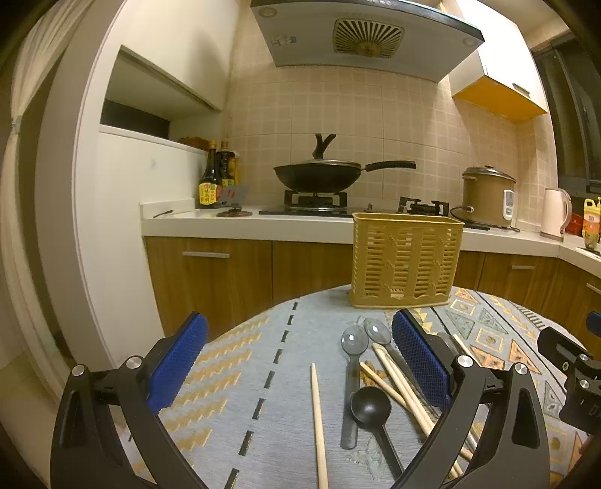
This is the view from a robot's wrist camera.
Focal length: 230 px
Query: Which has the larger distance to the camera, pixel x=314, y=164 or pixel x=151, y=231?
Options: pixel x=314, y=164 | pixel x=151, y=231
Result: pixel x=314, y=164
Query: what depth is pixel x=264, y=294 at
Options: 0.58 meters | 2.26 meters | 1.15 meters
Result: 0.58 meters
Query: Length of the straight line joining pixel x=162, y=215 and pixel x=180, y=263?
Options: 0.08 meters | 0.16 meters
Result: 0.16 meters
